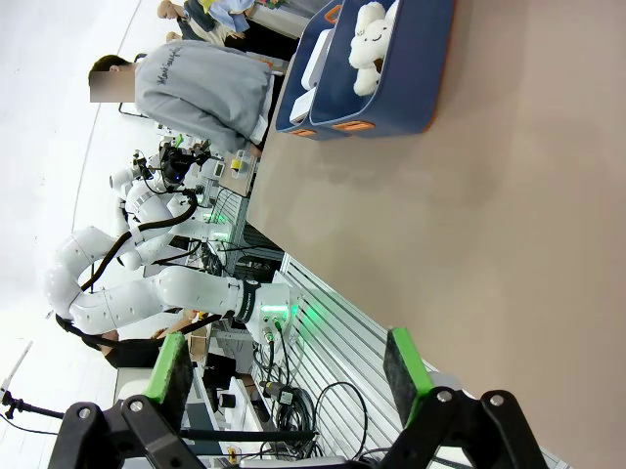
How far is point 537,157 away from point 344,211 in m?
0.352

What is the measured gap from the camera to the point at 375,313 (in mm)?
465

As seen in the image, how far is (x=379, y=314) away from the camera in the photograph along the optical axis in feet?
1.497

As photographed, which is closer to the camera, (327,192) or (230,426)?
(327,192)

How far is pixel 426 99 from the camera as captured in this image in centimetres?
40.6

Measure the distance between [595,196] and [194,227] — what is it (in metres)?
2.064

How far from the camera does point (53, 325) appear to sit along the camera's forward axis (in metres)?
4.183

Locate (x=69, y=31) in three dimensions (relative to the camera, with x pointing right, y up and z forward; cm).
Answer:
(-371.7, 319.7, 376.6)

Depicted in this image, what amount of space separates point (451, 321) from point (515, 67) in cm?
28.4

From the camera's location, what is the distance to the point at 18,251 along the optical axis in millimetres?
3883

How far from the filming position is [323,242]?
0.641 metres

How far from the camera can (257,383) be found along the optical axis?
1.145m

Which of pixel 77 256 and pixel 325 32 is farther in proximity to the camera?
pixel 77 256

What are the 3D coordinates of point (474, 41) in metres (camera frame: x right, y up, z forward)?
(0.203, 0.253, 0.365)

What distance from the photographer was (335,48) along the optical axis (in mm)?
537

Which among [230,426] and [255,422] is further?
[230,426]

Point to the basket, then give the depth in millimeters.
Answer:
[294,103], 692 millimeters

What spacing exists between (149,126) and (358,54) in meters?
5.145

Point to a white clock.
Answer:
[315,66]
